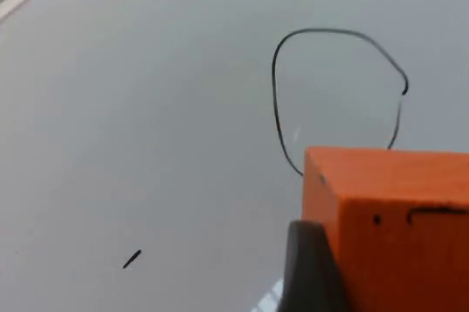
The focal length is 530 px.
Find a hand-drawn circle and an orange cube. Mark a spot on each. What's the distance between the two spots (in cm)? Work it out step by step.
Hand-drawn circle: at (339, 98), depth ~ 34.7 cm
Orange cube: at (413, 228), depth ~ 9.8 cm
Offset in the image plane ~ 5.0 cm
Depth offset = 34.7 - 9.8 = 24.9 cm
Straight-line distance = sqrt(offset in the image plane**2 + depth offset**2) = sqrt(5.0**2 + 24.9**2) = 25.4 cm
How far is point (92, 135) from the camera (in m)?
0.332
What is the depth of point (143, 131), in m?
0.334
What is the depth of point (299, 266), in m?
0.094
